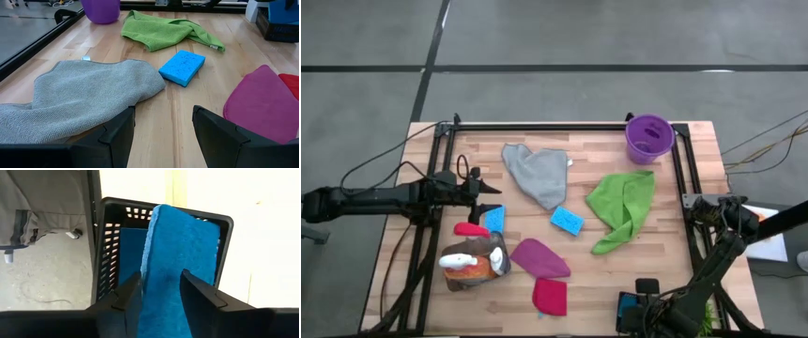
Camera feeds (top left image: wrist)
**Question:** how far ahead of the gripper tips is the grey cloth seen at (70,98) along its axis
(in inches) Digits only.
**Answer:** 5.1

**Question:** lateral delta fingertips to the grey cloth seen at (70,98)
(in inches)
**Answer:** left by 5.6

